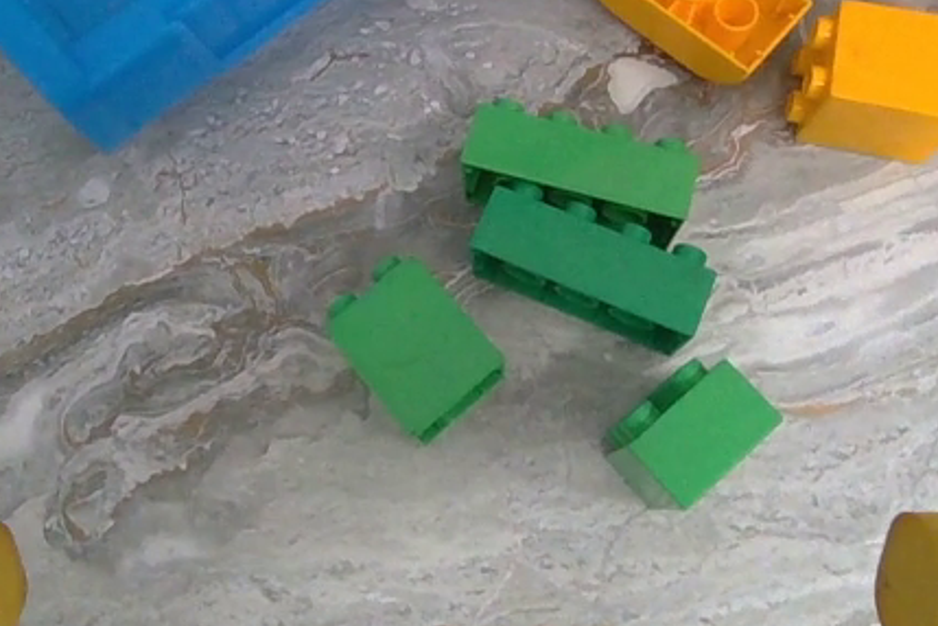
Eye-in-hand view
Which side of the small green brick near column 632, row 178 do I put my fingers on to slide it farther from the gripper, left or right, in the camera view?
(A) left
(B) right
Answer:
(A) left
Suppose the frame gets spun around a half turn. Would the small green brick near column 632, row 178 then be to the right or left of the green lego near column 425, row 357?
(A) left
(B) right
Answer:
(A) left
